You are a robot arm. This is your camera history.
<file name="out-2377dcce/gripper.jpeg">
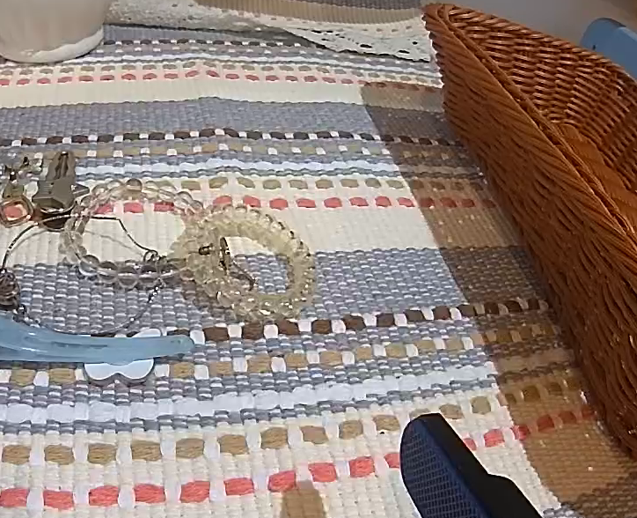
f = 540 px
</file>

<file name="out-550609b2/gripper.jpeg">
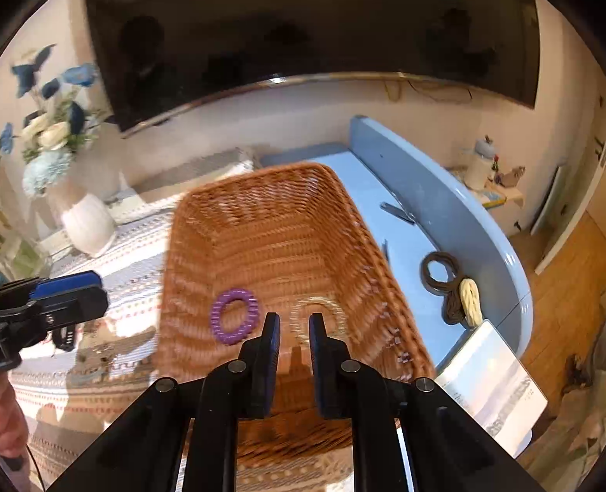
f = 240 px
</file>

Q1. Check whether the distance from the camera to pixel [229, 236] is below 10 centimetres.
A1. no

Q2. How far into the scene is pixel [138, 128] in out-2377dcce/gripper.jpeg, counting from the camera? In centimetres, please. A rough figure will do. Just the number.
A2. 26

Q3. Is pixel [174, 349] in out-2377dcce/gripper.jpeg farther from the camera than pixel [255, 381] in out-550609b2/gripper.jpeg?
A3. yes

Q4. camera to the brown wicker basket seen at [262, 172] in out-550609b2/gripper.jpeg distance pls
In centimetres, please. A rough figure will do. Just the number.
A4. 28

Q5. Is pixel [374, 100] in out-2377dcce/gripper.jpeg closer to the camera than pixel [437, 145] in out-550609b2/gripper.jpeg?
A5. yes

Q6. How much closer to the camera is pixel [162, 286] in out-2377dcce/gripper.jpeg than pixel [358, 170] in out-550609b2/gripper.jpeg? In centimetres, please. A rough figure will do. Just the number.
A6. 20

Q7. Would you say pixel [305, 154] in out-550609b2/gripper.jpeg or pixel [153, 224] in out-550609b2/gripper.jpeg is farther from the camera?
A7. pixel [305, 154] in out-550609b2/gripper.jpeg

